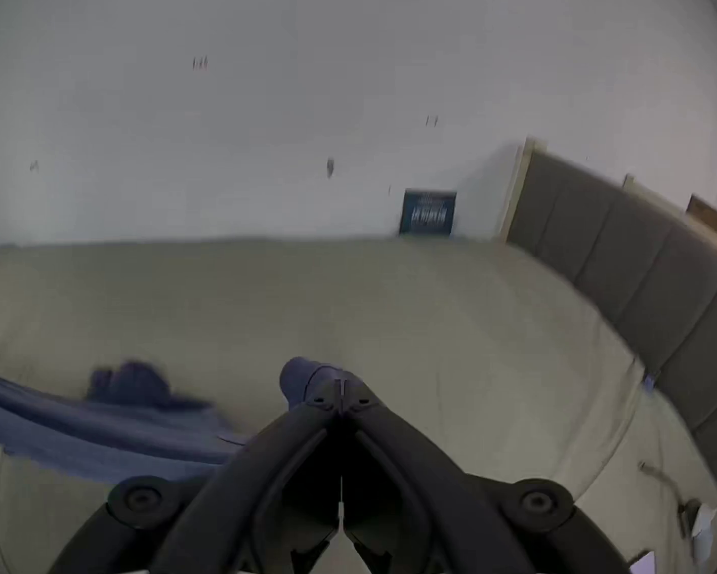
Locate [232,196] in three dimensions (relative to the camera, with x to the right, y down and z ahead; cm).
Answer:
(-34.1, -23.9, 69.9)

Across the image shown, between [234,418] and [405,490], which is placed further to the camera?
[234,418]

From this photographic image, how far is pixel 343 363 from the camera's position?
0.405 metres

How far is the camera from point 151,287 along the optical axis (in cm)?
48.2

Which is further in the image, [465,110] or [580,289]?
[465,110]

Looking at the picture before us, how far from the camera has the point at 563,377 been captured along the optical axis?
37.7 centimetres

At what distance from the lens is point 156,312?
0.434m

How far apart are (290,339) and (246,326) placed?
79 millimetres

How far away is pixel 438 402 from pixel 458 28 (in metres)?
0.859

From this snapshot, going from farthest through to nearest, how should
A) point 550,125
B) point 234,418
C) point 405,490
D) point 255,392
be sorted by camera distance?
1. point 550,125
2. point 255,392
3. point 234,418
4. point 405,490

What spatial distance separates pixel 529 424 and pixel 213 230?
2.768 ft

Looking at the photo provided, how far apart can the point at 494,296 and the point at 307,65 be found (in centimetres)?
67.2

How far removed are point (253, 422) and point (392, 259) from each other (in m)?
0.452

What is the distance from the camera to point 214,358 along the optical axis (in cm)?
38.1

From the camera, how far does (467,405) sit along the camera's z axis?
355 mm

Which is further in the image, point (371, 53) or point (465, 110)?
point (465, 110)

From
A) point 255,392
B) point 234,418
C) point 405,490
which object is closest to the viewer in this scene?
point 405,490

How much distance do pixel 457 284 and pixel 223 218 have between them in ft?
2.059

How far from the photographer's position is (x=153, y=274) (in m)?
0.517

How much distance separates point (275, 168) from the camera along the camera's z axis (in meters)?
0.679

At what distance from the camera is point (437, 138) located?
2.327 feet

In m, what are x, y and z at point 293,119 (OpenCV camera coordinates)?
(-0.158, -0.410, 0.614)

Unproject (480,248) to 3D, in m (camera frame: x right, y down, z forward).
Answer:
(0.326, -0.096, 0.717)
